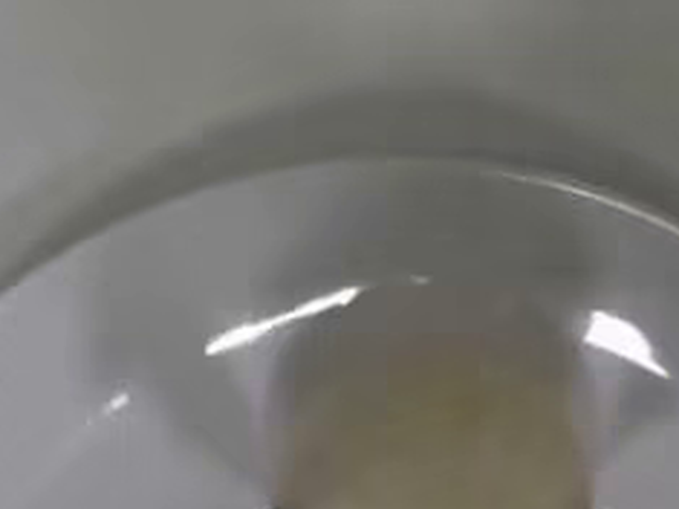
Are the camera and the point at x=449, y=7 separated by more than 20 centimetres? Write 1 for yes and 0 for no. 1
From the camera, how far is the point at x=322, y=154? A rough figure will do. 25 centimetres
Report the depth value at the point at x=648, y=76. A rough figure will do. 26 centimetres
Guess how far the point at x=550, y=36 is from the lens. A rough figure will do. 26 centimetres
i need the depth for the point at x=1, y=172
A rough figure will do. 24 centimetres
Can you tell how far the point at x=108, y=299 is from the camera? A rough figure will do. 23 centimetres
